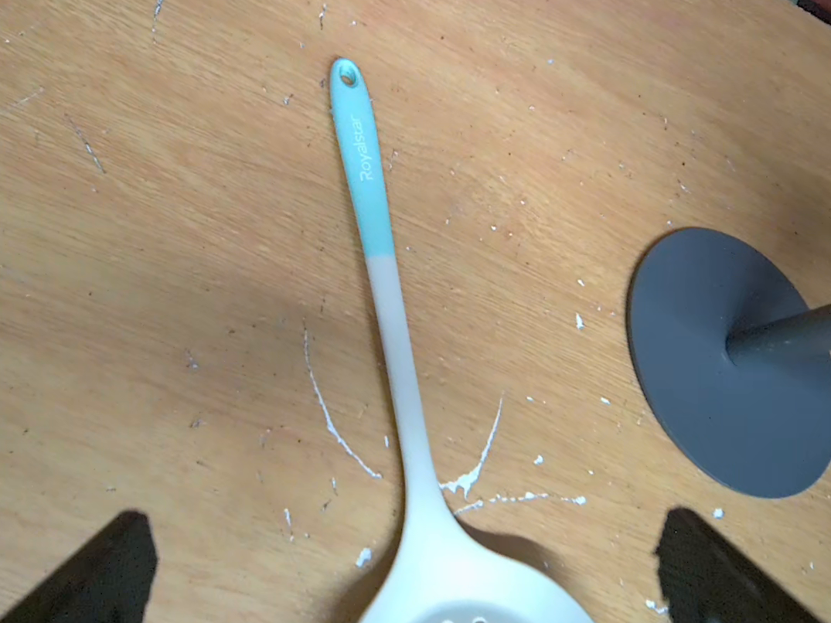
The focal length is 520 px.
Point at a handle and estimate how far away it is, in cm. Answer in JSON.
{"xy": [353, 113], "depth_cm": 26.4}
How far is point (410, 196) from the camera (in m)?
0.270
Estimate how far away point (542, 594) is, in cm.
20.2
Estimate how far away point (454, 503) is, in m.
0.221
